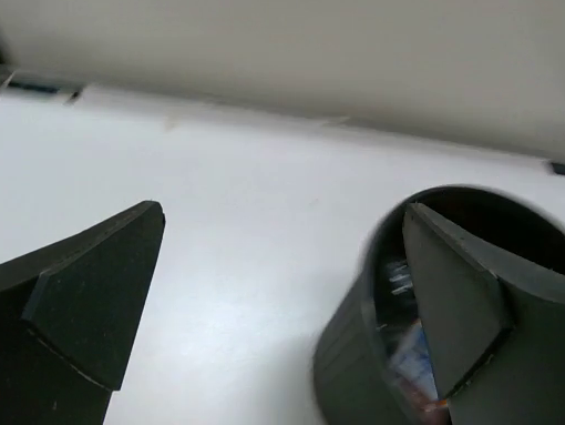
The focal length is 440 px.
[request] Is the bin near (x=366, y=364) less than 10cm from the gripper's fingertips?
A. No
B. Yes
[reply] A. No
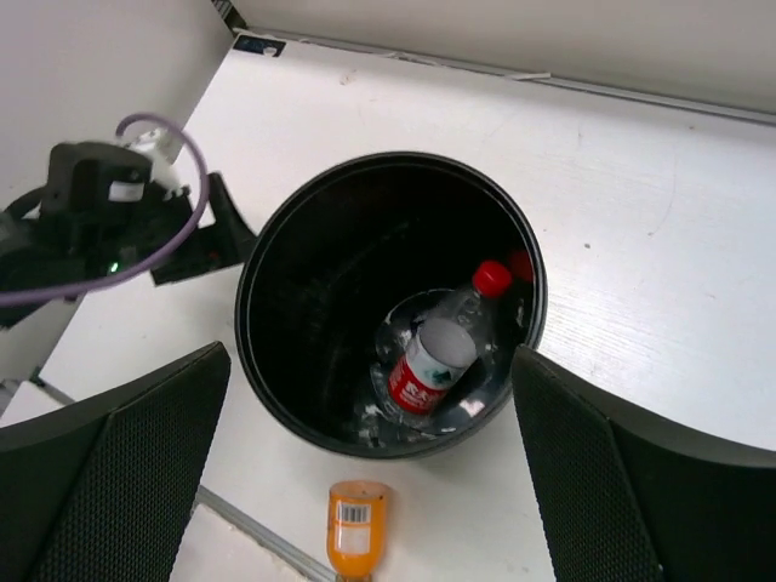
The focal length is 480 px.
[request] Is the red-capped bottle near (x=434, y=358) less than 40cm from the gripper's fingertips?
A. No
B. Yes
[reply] B. Yes
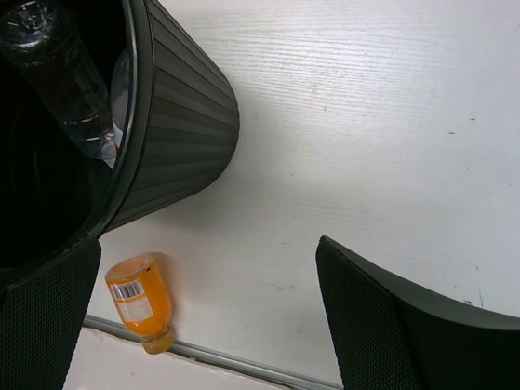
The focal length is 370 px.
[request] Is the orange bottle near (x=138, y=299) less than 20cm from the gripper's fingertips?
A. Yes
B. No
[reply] B. No
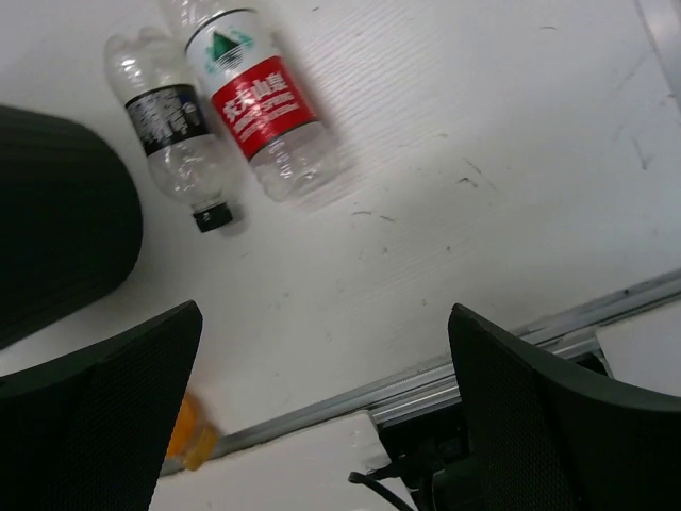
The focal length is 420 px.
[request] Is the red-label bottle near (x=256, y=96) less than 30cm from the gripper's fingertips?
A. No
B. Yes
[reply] B. Yes
